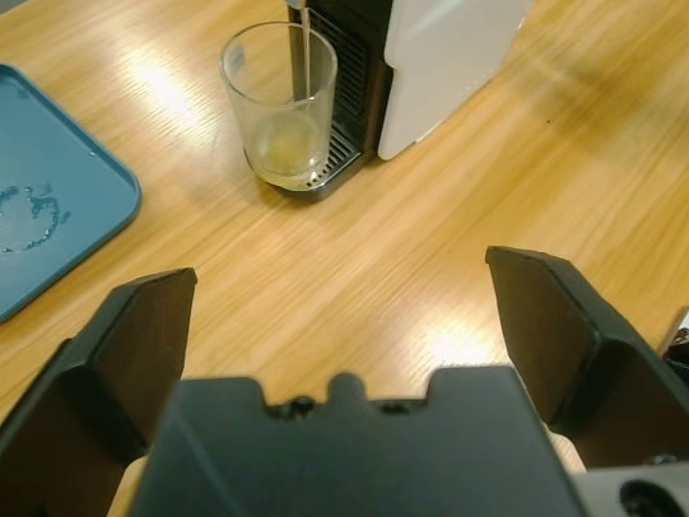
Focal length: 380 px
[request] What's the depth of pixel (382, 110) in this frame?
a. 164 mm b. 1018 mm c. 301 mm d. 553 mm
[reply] c.
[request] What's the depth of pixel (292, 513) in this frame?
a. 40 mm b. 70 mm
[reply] a.
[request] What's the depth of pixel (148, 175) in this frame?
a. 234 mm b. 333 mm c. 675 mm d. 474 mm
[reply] b.
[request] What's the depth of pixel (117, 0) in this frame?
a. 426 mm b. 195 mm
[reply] a.
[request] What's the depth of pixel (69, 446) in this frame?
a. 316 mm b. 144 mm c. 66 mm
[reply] c.
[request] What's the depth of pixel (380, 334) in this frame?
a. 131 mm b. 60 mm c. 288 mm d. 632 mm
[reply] c.
